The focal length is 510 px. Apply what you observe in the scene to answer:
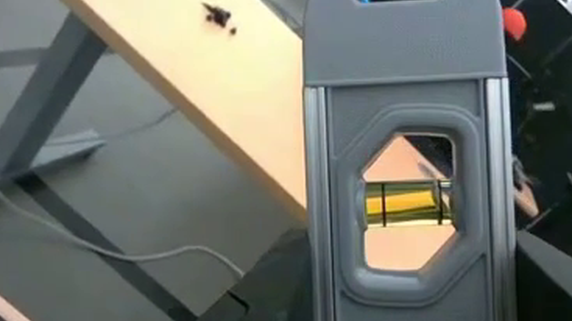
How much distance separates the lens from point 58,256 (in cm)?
142.8

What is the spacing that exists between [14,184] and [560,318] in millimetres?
1631

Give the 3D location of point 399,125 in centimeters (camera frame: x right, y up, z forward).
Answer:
(2.2, 0.7, 9.5)

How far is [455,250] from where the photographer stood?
9.0cm

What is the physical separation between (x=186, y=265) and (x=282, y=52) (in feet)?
2.64

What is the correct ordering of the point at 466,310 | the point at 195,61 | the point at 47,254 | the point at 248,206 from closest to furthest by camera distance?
the point at 466,310
the point at 195,61
the point at 47,254
the point at 248,206

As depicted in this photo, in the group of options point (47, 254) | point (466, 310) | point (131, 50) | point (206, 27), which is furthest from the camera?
point (47, 254)

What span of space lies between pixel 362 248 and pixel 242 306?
3.1cm

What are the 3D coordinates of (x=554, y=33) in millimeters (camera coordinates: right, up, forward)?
(1581, 758, 2778)

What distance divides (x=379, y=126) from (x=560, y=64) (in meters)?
3.20

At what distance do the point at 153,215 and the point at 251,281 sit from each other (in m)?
1.73

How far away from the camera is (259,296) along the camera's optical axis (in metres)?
0.07

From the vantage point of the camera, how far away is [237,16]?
1.21m

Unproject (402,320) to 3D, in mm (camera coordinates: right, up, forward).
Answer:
(22, -29, 90)

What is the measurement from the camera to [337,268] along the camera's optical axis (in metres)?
0.09

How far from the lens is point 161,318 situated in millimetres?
1484

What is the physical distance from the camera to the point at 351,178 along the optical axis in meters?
0.10

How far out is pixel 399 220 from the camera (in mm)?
100

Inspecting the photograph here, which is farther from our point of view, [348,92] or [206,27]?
[206,27]

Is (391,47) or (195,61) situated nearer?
(391,47)

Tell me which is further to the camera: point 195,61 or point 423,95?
point 195,61

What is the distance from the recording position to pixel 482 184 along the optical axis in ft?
0.30

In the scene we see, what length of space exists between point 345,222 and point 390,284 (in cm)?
1.4
